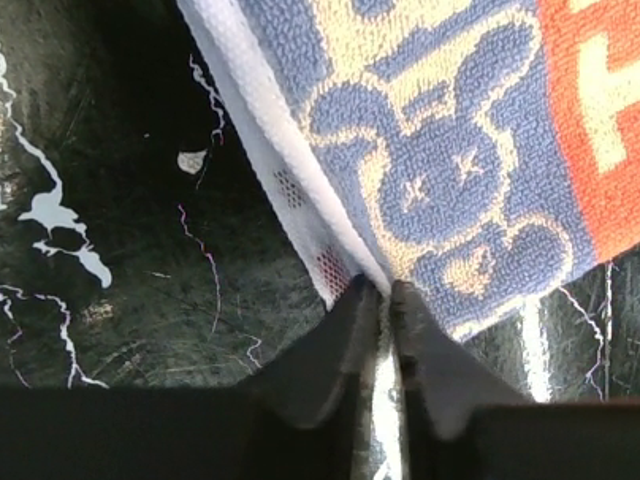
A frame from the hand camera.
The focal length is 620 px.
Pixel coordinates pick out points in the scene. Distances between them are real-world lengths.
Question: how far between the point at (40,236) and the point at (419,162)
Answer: 8.4 centimeters

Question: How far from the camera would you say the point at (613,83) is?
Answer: 13.8 centimeters

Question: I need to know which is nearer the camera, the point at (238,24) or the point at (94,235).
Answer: the point at (238,24)

